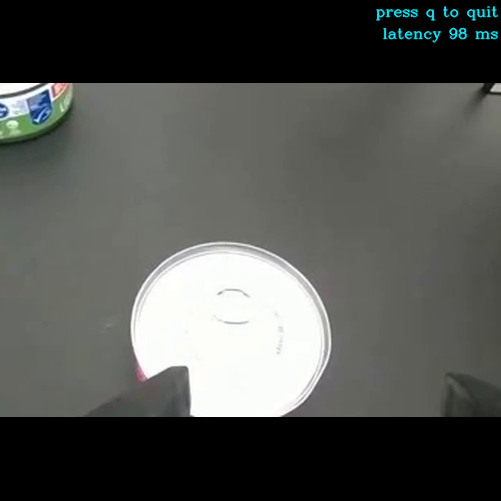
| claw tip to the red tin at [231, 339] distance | 9.6 cm |
